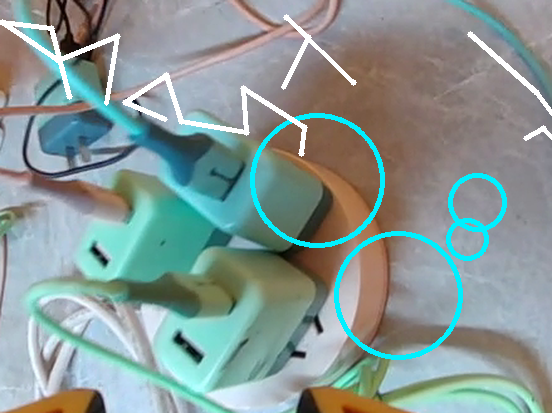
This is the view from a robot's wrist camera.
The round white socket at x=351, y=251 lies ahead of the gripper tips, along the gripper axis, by 2.8 in.
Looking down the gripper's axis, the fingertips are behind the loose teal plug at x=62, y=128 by 7.8 in.
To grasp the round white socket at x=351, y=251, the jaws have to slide right.
